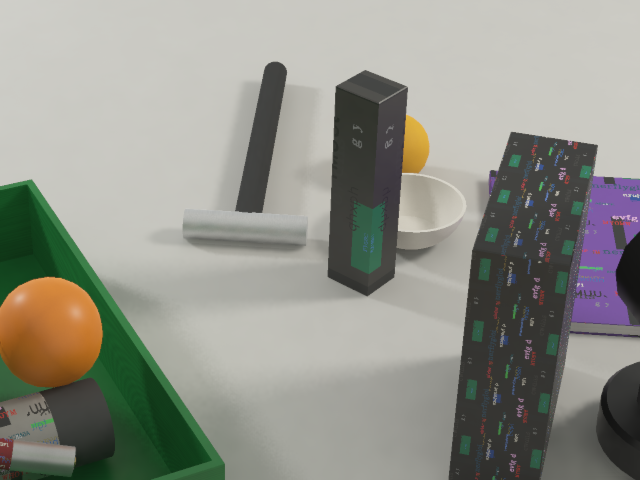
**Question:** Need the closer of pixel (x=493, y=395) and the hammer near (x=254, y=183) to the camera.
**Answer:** pixel (x=493, y=395)

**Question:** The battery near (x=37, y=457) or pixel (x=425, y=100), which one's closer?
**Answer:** the battery near (x=37, y=457)

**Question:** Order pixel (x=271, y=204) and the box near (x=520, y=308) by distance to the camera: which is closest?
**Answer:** the box near (x=520, y=308)

